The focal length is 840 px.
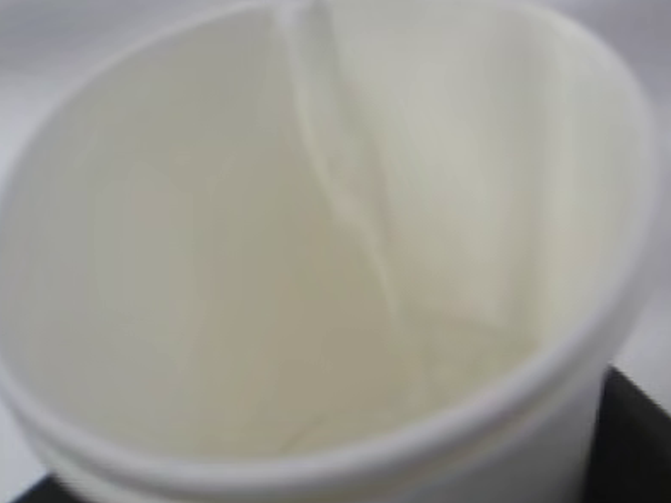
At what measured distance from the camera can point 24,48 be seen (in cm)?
42.6

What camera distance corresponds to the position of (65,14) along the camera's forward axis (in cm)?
43.7

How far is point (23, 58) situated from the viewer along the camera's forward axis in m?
0.421

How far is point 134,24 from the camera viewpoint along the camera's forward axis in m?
0.409

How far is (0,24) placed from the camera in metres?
0.450

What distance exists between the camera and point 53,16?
439 mm

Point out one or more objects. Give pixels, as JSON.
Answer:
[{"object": "cup", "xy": [320, 375]}]

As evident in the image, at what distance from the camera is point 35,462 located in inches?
10.27
